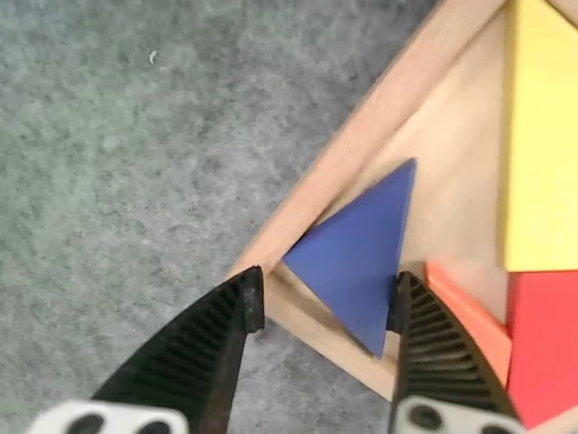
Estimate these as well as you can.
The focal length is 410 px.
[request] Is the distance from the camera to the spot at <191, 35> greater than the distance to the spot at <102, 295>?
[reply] no
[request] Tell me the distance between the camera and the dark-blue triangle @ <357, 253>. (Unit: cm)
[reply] From the lens, the dark-blue triangle @ <357, 253> is about 12.6 cm away.
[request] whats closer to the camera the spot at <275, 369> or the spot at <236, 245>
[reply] Out of the spot at <275, 369> and the spot at <236, 245>, closest to the camera is the spot at <236, 245>.
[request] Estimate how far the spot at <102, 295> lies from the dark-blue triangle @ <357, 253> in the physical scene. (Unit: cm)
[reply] Going straight from the dark-blue triangle @ <357, 253> to the spot at <102, 295> covers 10.3 cm.
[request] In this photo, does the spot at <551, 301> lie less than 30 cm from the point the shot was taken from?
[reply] yes
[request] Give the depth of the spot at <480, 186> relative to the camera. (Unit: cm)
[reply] As far as I can tell, the spot at <480, 186> is 11.8 cm from the camera.
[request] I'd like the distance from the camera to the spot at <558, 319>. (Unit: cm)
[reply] Measured from the camera, the spot at <558, 319> is 12.2 cm away.
